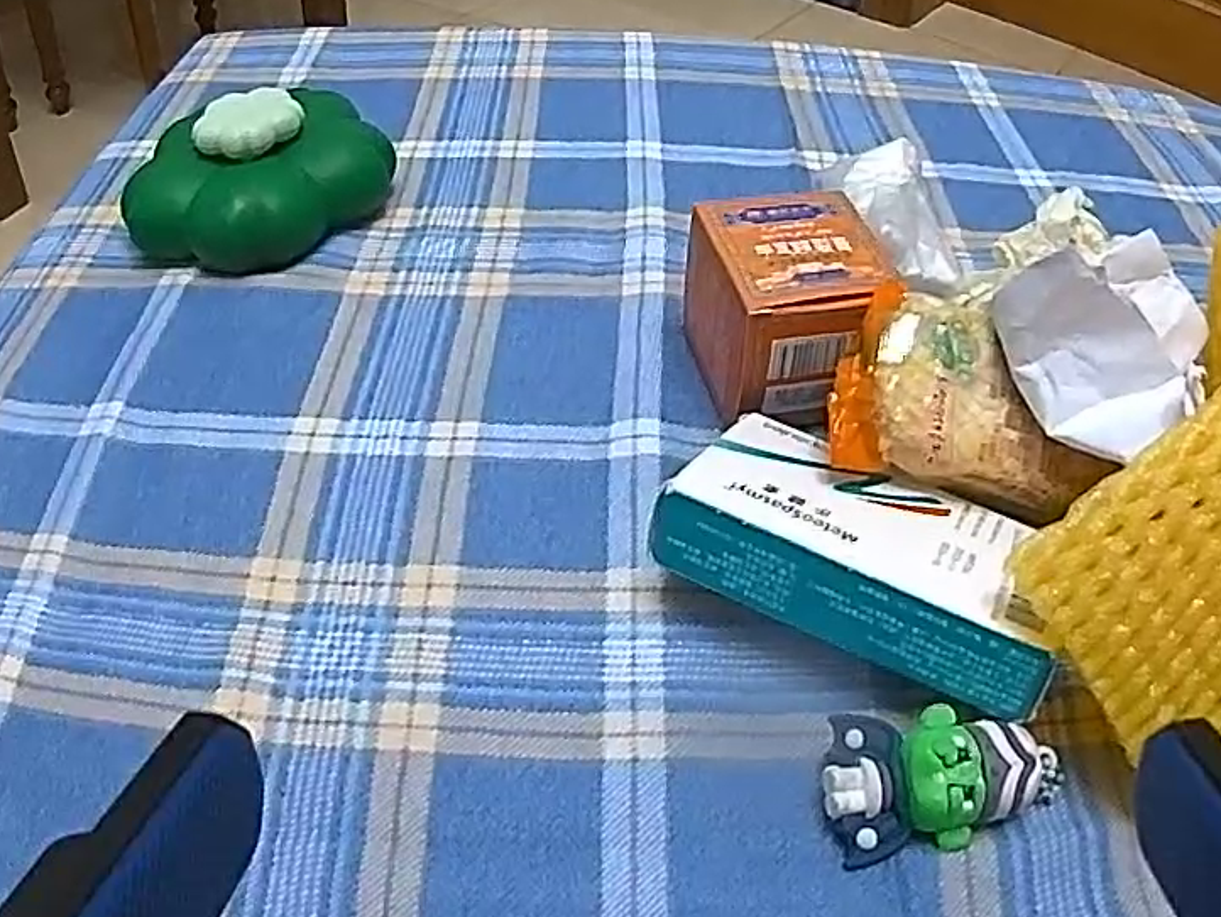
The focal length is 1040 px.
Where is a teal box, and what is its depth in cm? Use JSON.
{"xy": [854, 567], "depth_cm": 20.7}
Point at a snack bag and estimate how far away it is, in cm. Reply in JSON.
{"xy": [956, 415], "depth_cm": 22.8}
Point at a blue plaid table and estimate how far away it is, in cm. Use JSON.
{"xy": [448, 491], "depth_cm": 25.5}
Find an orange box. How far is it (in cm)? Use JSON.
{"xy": [787, 296], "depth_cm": 24.8}
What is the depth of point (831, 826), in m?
0.198
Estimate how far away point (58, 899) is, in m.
0.067
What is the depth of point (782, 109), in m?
0.414
